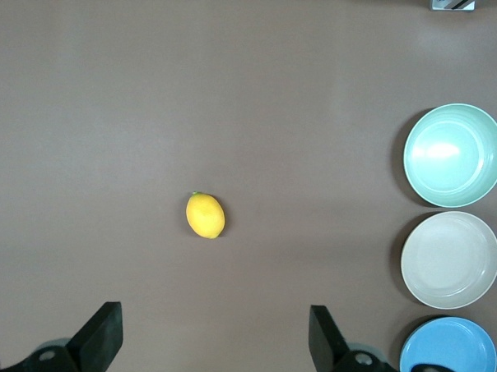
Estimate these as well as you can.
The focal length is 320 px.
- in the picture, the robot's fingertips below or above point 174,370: above
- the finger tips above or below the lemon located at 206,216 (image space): below
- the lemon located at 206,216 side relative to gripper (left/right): left
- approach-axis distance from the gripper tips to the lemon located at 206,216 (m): 0.42
